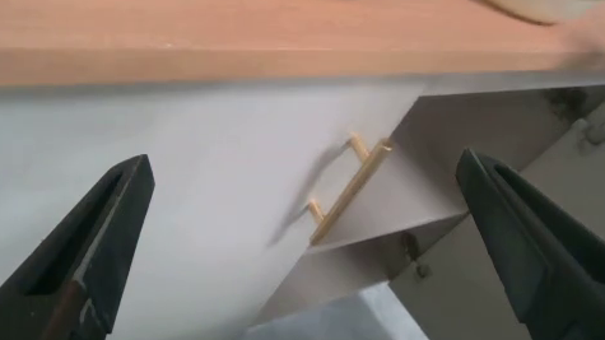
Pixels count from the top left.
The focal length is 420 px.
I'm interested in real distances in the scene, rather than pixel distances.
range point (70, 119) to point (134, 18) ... 0.074 m
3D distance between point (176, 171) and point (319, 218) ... 0.171 m
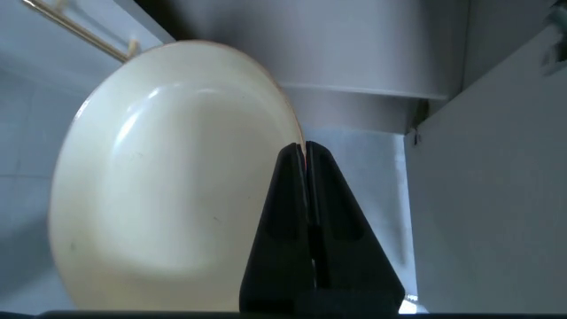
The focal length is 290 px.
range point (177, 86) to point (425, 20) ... 0.424 m
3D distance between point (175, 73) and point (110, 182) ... 0.076 m
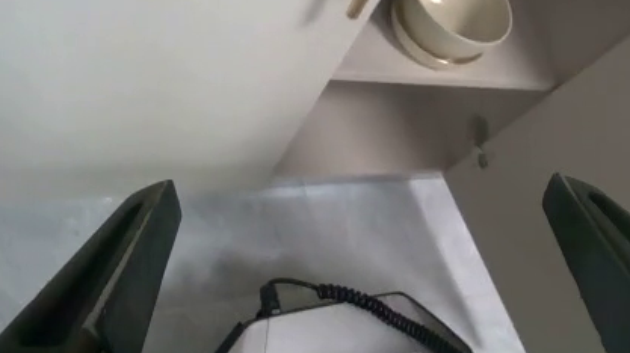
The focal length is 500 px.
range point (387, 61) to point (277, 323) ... 0.344 m
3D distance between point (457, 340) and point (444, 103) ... 0.436 m
